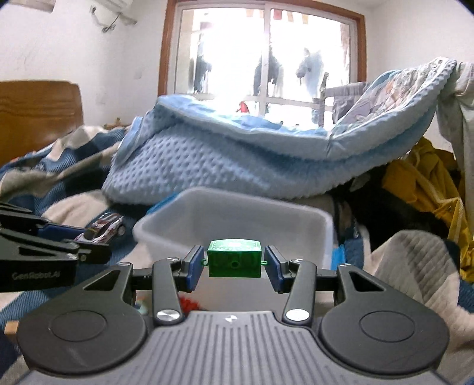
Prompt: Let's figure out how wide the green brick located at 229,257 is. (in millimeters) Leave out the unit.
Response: 32

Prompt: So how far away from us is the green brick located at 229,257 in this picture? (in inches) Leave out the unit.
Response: 5.0

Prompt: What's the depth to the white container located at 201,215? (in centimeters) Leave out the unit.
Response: 44.4

